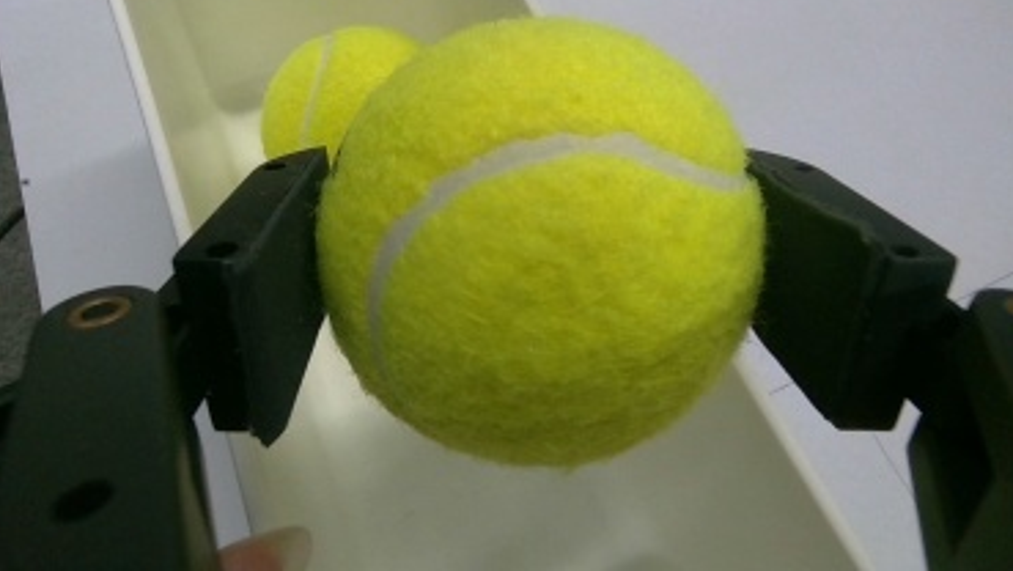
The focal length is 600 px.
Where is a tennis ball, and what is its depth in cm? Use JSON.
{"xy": [542, 212], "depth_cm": 7.4}
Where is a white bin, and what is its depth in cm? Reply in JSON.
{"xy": [704, 503], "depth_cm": 14.7}
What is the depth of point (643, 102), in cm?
8.1
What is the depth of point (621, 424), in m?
0.08
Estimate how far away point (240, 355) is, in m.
0.08
